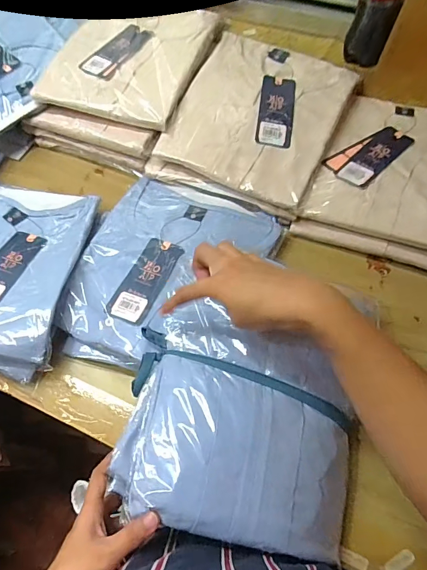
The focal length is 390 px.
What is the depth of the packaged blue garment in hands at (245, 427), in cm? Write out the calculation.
Edge pixels: (111, 454), (345, 504)
Actual size ≈ 22.3 cm
Size in the image = √((345 − 111)² + (504 − 454)²) = 239 px
Distance from the camera = focal length × actual size ÷ size in the image = 390 × 22.3 ÷ 239 = 36.4 cm
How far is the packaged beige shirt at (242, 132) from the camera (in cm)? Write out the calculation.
Edge pixels: (286, 50), (222, 185)
Actual size ≈ 20.7 cm
Size in the image = √((286 − 222)² + (185 − 50)²) = 149 px
Distance from the camera = focal length × actual size ÷ size in the image = 390 × 20.7 ÷ 149 = 54.2 cm
